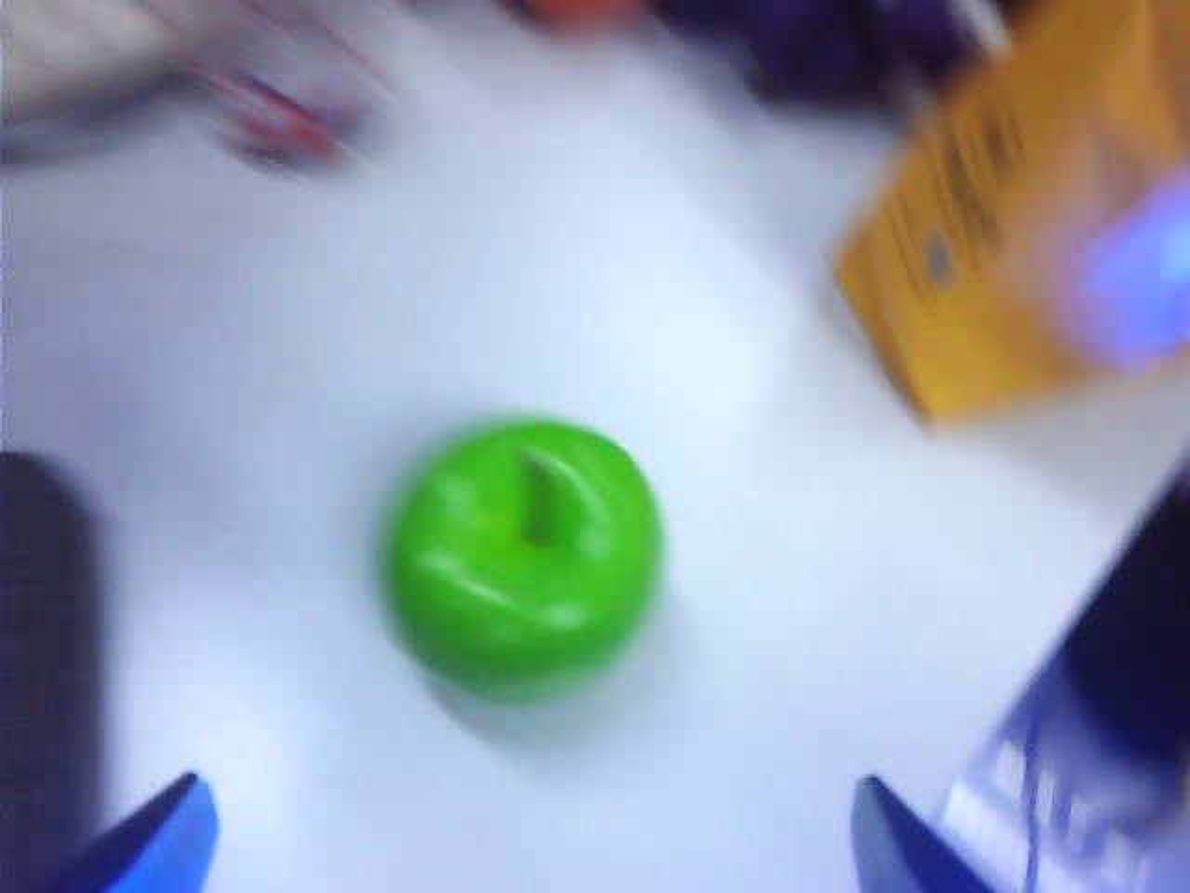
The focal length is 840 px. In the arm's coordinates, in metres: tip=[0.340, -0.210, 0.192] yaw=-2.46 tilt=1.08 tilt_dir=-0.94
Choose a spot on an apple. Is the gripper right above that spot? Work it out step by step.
Apple: at (527, 560)
Going straight down, the gripper lands: below the image
Offset right in the image: about -0.004 m
Offset up in the image: about 0.071 m
Image right, in the arm's axes = (cos(yaw), sin(yaw)) = (cos(-2.46), sin(-2.46)) = (-0.777, -0.630)
Image up, in the arm's axes = (-sin(yaw), cos(yaw)) = (0.630, -0.777)
Move = offset right * image right + offset up * image up = -0.004 * (-0.777, -0.630) + 0.071 * (0.630, -0.777) = (0.048, -0.053) m
Goal = tip + move = (0.340, -0.210) + (0.048, -0.053) = (0.388, -0.263) m
Length of the move = sqrt(0.048^2 + (-0.053)^2) = 0.072 m
Lined up (within 0.02 m)? 0.072 >= 0.02, so no
